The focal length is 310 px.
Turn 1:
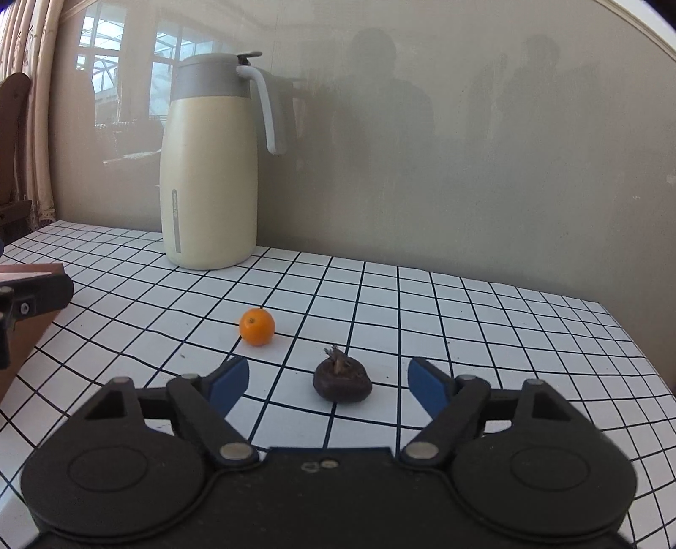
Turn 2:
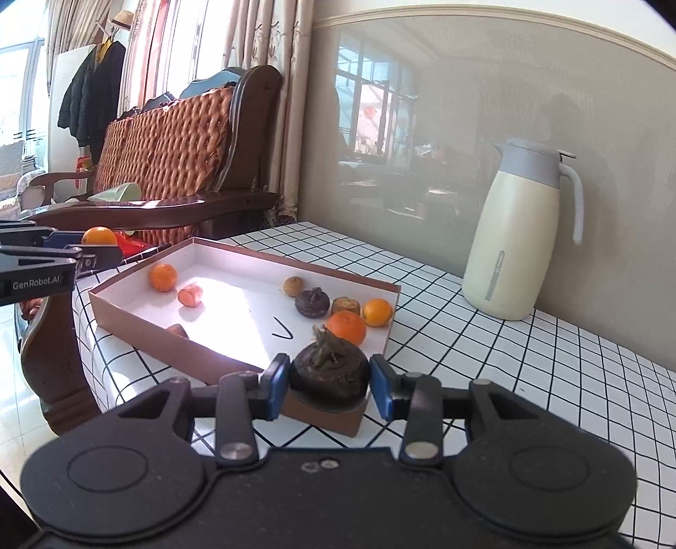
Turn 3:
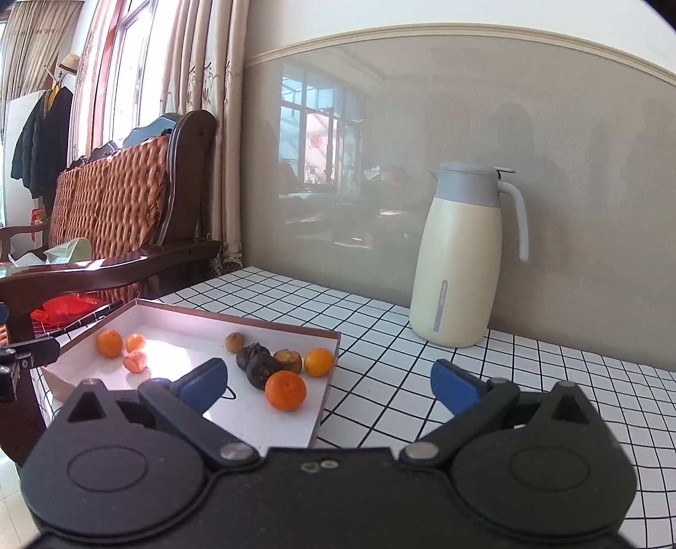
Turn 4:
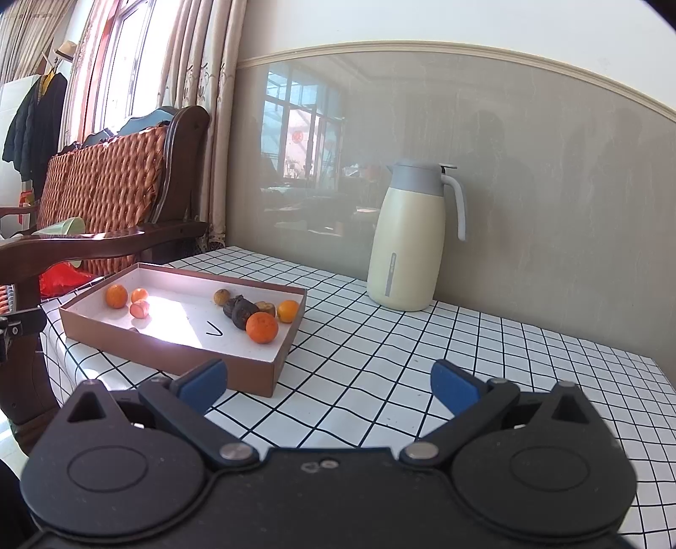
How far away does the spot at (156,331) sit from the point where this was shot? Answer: ~0.401 meters
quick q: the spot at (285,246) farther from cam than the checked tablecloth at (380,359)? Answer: yes
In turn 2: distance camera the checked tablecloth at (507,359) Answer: ~0.352 meters
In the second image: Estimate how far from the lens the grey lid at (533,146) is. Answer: ~0.345 meters
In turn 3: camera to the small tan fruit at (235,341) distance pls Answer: ~0.404 meters
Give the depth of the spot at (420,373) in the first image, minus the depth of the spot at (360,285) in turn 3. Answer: -0.553 meters
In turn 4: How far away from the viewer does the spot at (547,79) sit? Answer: ~0.428 meters
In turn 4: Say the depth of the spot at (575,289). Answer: ~0.519 meters
